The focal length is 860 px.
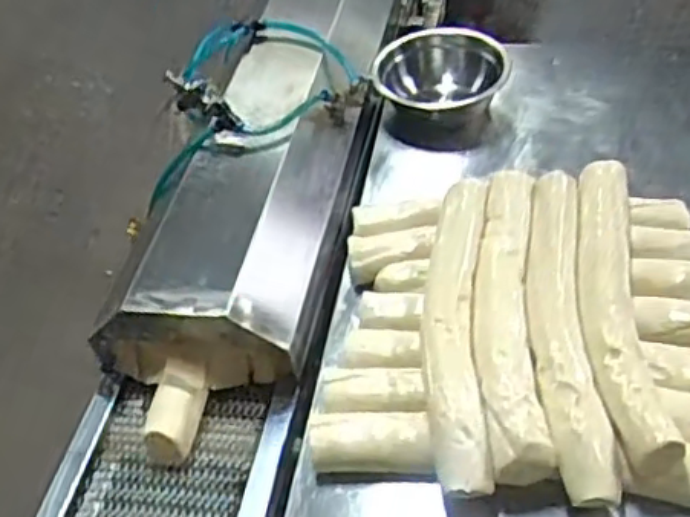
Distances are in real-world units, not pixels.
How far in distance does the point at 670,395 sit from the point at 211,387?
1.374ft

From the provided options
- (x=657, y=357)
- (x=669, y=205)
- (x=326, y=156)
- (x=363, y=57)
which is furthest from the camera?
(x=363, y=57)

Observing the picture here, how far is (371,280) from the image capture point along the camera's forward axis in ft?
2.986

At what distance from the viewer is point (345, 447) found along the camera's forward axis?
0.750 m

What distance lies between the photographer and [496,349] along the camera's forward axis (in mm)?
752

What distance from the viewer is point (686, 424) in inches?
28.02

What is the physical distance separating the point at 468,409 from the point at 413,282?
0.626 ft

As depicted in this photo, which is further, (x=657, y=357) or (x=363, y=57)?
(x=363, y=57)

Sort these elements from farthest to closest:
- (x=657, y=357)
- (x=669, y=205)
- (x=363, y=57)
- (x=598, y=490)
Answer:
(x=363, y=57)
(x=669, y=205)
(x=657, y=357)
(x=598, y=490)

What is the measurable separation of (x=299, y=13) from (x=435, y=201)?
0.601m

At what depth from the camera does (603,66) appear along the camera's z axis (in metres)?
1.209

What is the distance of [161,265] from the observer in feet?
2.717

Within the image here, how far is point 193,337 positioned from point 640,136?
0.571 m

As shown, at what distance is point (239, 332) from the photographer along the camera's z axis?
31.61 inches

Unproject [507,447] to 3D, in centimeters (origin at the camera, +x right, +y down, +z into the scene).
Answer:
(13.0, 15.2, 68.4)

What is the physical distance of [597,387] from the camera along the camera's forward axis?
27.78 inches

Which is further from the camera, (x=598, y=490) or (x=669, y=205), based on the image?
(x=669, y=205)

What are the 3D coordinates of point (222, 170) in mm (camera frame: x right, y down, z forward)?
(-133, -96, 937)

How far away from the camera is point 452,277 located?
821mm

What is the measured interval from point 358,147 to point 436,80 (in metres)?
0.197

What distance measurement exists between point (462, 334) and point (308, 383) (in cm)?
17.9

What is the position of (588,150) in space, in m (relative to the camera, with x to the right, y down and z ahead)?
(0.298, -0.132, 1.038)

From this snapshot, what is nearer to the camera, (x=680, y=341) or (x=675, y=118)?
(x=680, y=341)
